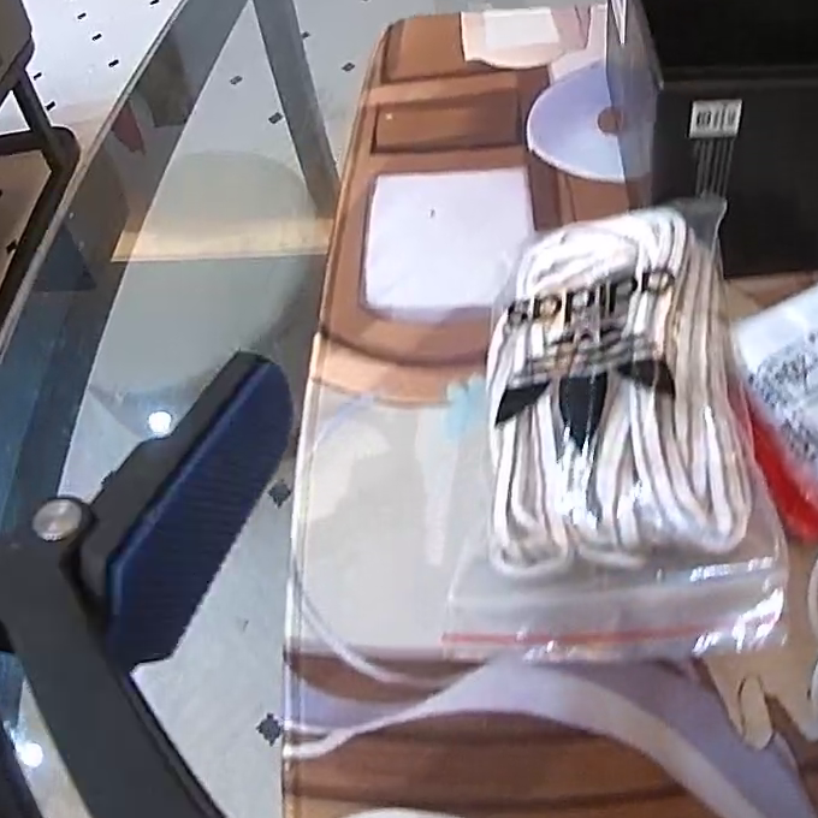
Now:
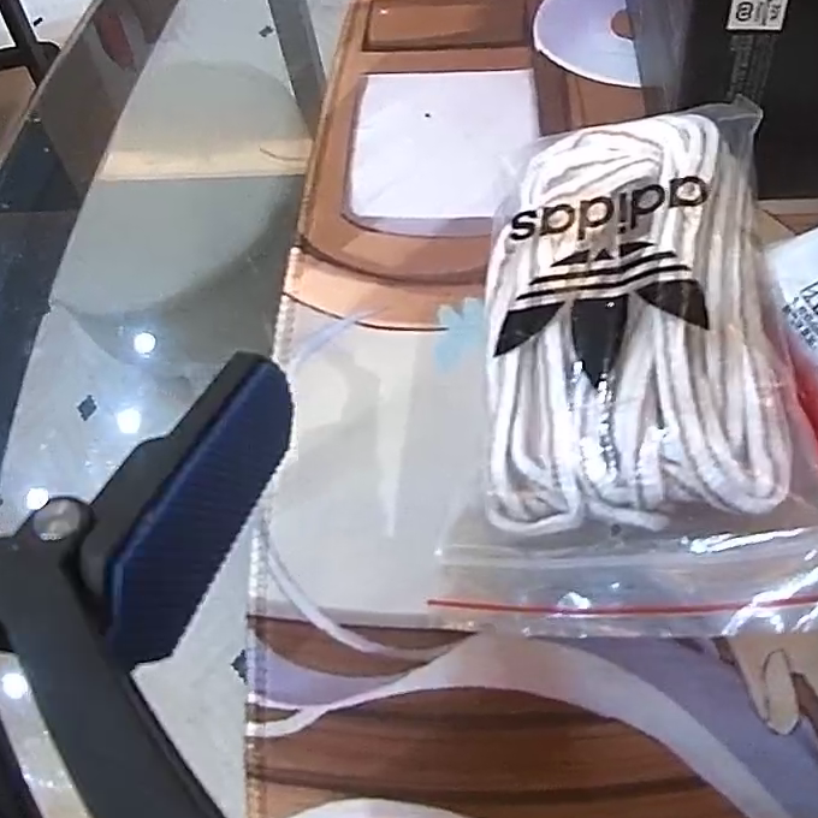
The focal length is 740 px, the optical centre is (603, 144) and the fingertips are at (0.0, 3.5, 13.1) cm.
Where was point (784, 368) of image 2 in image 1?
[745, 429]
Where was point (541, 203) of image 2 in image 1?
[533, 293]
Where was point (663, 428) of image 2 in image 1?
[637, 483]
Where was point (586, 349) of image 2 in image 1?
[572, 417]
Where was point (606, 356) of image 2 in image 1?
[589, 423]
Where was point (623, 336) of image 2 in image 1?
[603, 406]
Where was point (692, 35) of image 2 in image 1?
[657, 142]
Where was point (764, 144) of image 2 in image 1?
[730, 233]
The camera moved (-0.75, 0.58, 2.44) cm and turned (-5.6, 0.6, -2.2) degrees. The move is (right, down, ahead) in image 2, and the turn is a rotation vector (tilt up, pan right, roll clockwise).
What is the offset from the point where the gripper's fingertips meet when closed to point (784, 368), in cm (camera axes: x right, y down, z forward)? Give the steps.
In image 1: (745, 429)
Lens distortion: large, but it has little effect on this depth
Corrected for the turn = (745, 429) rotated by (5.6, -0.6, 2.2) degrees = (723, 353)
Parallax in x = 723 - 784 = -61 px
Pixels from centre = 723 - 603 = 120 px
Depth = (focal length * move right - pixels from centre * move ahead) / parallax = (740 * (-0.75) - 120 * 2.44) / (-61) = (-555 - 292.8) / (-61) = -847.8 / (-61) = 13.9 cm
Right of the camera: about 3.6 cm
Down from the camera: about 4.4 cm
Offset = (right, down, depth) - fingertips = (3.6, 4.4, 13.9) - (0.0, 3.5, 13.1) = (3.6, 0.9, 0.8) cm
If I closed now, would that point be between the fingertips? maybe
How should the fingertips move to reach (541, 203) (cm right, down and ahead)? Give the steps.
In image 1: (533, 293)
Lens distortion: too large to triangulate
Depth by eye: about 16.7 cm
Right of the camera = (x - centre x) * depth / focal length = (541 - 603) * 16.7 / 740 = -1.4 cm
Down from the camera = (y - centre y) * depth / focal length = (203 - 144) * 16.7 / 740 = 1.3 cm
Offset = (right, down, depth) - fingertips = (-1.4, 1.3, 16.7) - (0.0, 3.5, 13.1) = (-1.4, -2.2, 3.6) cm
If I closed now, would that point be between the fingertips? no
